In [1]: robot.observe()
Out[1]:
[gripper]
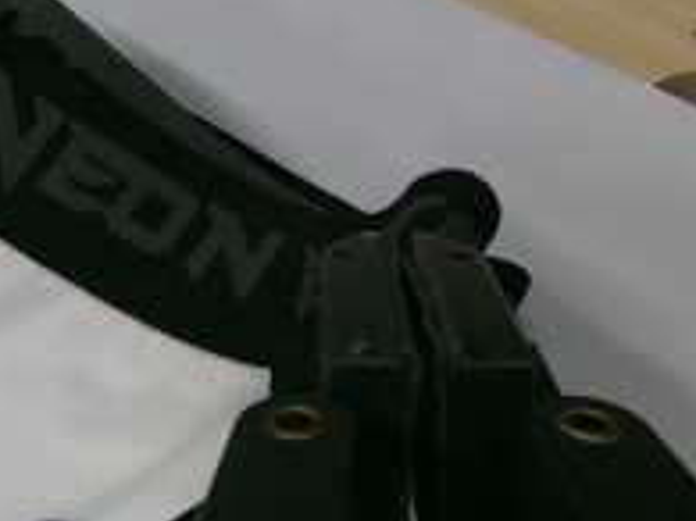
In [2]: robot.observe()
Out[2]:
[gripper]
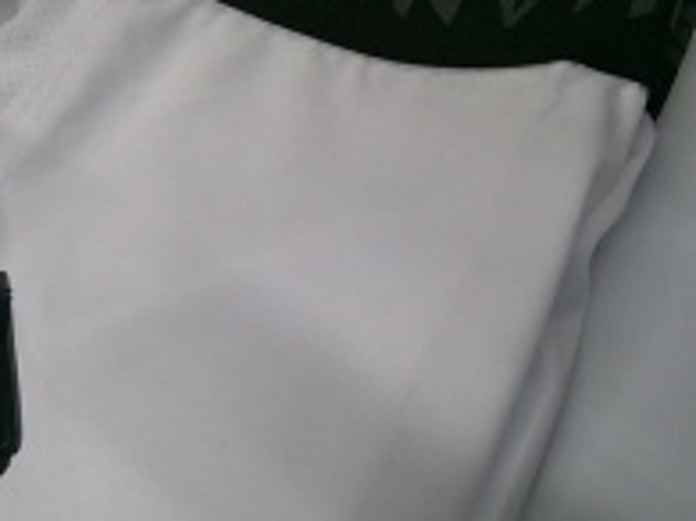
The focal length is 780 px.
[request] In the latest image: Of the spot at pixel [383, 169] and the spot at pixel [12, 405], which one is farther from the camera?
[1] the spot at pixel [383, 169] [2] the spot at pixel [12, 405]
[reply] 1
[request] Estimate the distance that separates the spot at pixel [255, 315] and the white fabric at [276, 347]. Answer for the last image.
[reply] 0.009 metres.
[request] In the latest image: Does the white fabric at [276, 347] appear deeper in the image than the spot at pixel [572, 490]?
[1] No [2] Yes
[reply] 2
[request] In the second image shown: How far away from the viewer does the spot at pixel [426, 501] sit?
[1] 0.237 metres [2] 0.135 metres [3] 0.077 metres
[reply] 2
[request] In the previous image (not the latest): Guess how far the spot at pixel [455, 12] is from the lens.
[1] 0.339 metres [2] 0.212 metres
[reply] 2
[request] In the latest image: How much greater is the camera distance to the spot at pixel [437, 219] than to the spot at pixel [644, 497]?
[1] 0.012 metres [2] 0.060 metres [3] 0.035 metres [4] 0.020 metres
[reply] 3
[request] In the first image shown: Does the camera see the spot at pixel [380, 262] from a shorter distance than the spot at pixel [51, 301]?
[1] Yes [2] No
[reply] 1
